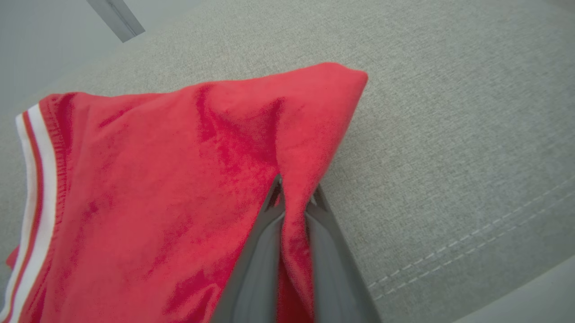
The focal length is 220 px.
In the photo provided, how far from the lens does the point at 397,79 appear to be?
0.470 feet

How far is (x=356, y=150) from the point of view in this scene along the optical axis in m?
0.13

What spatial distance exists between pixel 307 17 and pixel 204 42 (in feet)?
0.36

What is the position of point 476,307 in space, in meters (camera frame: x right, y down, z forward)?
(0.075, 0.059, 0.084)

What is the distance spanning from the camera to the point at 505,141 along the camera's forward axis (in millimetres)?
107

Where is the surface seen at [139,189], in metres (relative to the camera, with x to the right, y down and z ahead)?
(-0.078, 0.016, 0.115)

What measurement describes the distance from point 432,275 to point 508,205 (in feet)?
0.16

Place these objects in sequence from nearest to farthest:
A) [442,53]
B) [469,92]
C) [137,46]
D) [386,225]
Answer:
[386,225] → [469,92] → [442,53] → [137,46]

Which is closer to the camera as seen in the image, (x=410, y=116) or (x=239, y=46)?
(x=410, y=116)

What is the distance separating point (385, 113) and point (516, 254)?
0.09 meters

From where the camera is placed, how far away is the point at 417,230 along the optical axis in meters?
0.10

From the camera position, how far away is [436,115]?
12.3 cm

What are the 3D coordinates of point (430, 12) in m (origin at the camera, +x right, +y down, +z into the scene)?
(0.116, -0.120, 0.173)

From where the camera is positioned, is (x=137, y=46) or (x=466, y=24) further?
(x=137, y=46)

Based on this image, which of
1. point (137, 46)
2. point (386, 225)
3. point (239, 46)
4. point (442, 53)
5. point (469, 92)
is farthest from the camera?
point (137, 46)

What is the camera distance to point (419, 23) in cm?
16.9

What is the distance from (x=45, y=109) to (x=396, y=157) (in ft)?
0.74

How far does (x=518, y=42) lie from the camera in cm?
13.6

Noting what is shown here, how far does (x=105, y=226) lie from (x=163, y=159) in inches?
1.87

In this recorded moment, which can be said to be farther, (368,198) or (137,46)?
(137,46)

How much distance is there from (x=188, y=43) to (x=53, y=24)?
614mm

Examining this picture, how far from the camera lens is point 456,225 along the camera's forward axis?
97 mm

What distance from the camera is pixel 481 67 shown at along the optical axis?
0.433ft
